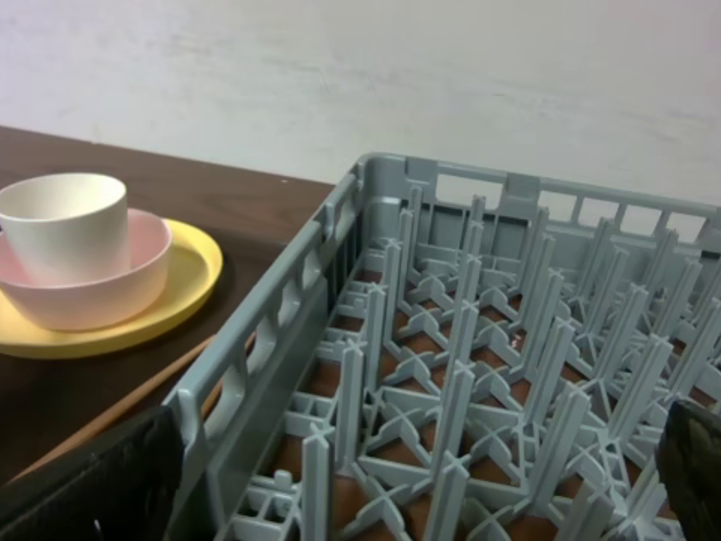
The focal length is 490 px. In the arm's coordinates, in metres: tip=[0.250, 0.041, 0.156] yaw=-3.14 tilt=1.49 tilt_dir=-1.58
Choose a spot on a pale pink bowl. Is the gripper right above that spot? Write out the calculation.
Pale pink bowl: at (80, 307)
Spot straight below the gripper: below the image
Offset right in the image: about -0.212 m
Offset up in the image: about 0.201 m
Image right, in the arm's axes = (cos(yaw), sin(yaw)) = (cos(-3.14), sin(-3.14)) = (-1.000, -0.002)
Image up, in the arm's axes = (-sin(yaw), cos(yaw)) = (0.002, -1.000)
Move = offset right * image right + offset up * image up = -0.212 * (-1.000, -0.002) + 0.201 * (0.002, -1.000) = (0.212, -0.201) m
Target = tip + move = (0.250, 0.041) + (0.212, -0.201) = (0.462, -0.160) m
Length of the move = sqrt(0.212^2 + (-0.201)^2) = 0.292 m
Lined up (within 0.02 m)? 0.292 >= 0.02, so no
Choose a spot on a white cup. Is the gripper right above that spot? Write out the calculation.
White cup: at (87, 239)
Spot straight below the gripper: below the image
Offset right in the image: about -0.204 m
Offset up in the image: about 0.213 m
Image right, in the arm's axes = (cos(yaw), sin(yaw)) = (cos(-3.14), sin(-3.14)) = (-1.000, -0.002)
Image up, in the arm's axes = (-sin(yaw), cos(yaw)) = (0.002, -1.000)
Move = offset right * image right + offset up * image up = -0.204 * (-1.000, -0.002) + 0.213 * (0.002, -1.000) = (0.204, -0.213) m
Target = tip + move = (0.250, 0.041) + (0.204, -0.213) = (0.454, -0.172) m
Length of the move = sqrt(0.204^2 + (-0.213)^2) = 0.295 m
Lined up (within 0.02 m)? 0.295 >= 0.02, so no
